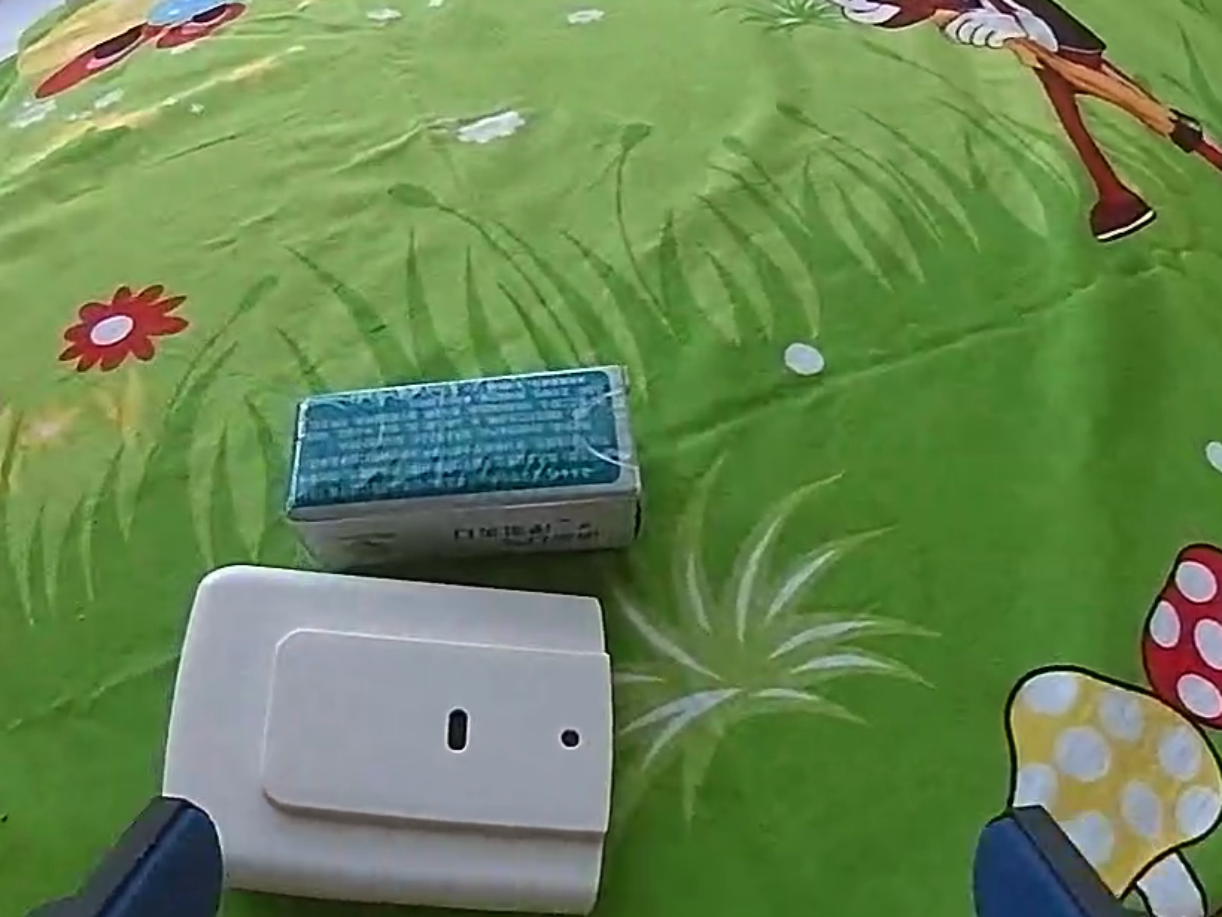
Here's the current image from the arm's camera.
left or right: which way does the teal box at column 464, row 468 go to reach the green cartoon cloth at column 1011, row 225?
A: right B: left
Answer: A
Does the teal box at column 464, row 468 span less than 0.06 m in width?
A: Yes B: No
Answer: A
Which vertical direction in the image is the green cartoon cloth at column 1011, row 225 from the teal box at column 464, row 468? Choose up or down.
A: down B: up
Answer: B
